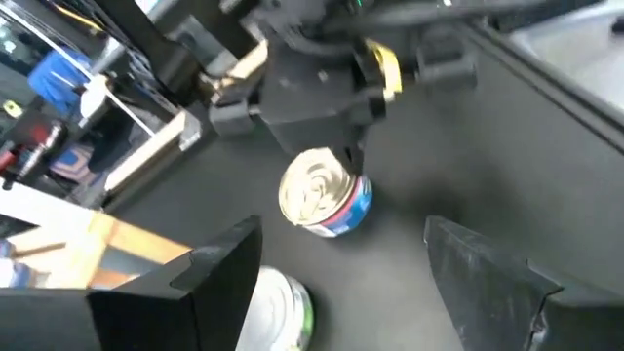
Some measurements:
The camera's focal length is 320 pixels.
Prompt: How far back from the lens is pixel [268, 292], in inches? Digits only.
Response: 11.0

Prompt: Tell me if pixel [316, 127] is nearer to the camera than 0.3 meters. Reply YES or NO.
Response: YES

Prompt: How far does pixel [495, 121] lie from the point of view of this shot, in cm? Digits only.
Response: 27.6

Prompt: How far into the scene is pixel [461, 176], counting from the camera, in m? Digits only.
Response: 0.268

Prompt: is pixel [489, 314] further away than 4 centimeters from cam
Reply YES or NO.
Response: YES

